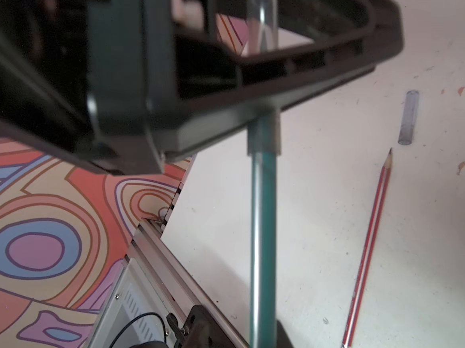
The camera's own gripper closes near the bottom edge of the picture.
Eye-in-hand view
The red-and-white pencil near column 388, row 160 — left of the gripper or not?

Nope

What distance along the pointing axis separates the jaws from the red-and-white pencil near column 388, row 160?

17.0 cm forward.

